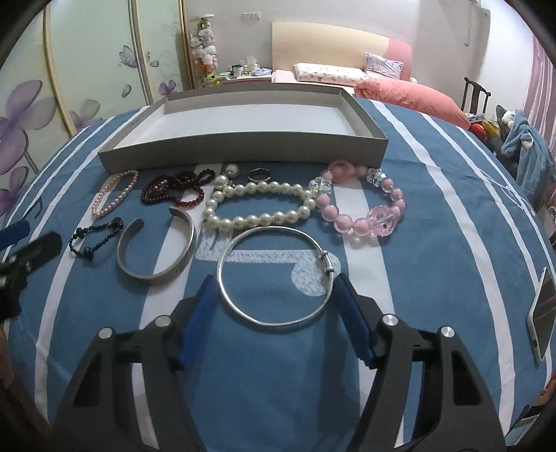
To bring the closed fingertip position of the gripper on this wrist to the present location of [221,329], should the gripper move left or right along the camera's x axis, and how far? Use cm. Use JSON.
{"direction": "left", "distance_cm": 3.2}

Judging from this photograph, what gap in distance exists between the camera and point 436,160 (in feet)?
0.72

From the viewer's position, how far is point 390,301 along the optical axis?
0.11 metres

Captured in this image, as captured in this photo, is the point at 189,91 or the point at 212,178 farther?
the point at 189,91

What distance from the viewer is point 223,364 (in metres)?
0.09

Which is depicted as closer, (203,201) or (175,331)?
(175,331)

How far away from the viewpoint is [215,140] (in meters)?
0.18

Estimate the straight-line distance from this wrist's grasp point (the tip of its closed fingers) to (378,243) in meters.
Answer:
0.08

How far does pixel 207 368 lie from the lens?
91 mm

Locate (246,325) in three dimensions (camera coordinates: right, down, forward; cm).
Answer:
(-1.7, 5.4, 10.7)

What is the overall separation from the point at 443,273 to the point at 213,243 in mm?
171

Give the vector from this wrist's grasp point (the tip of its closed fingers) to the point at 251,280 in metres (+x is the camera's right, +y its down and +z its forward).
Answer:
(-0.016, -0.005, -0.004)

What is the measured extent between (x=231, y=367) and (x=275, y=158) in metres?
0.17

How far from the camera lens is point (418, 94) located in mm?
838

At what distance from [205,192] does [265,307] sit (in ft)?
0.36

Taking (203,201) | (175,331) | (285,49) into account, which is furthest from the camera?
(285,49)

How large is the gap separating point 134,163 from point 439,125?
0.55 meters

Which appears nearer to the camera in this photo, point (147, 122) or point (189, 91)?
point (147, 122)

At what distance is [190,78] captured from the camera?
5.564 feet

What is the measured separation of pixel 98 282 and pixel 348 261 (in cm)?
18.5

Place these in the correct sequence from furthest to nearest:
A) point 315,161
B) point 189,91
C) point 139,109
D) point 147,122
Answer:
point 139,109 → point 189,91 → point 147,122 → point 315,161

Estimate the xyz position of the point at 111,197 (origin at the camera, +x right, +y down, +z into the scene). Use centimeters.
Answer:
(-17.6, -3.1, 17.6)

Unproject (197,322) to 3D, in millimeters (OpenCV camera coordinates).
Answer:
(-34, 40, 79)

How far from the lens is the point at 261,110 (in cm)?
28.7

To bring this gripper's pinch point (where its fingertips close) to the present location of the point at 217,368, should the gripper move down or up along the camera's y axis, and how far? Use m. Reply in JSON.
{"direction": "down", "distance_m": 0.038}

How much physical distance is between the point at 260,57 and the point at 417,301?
2.31 metres

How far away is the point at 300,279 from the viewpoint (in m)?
0.12
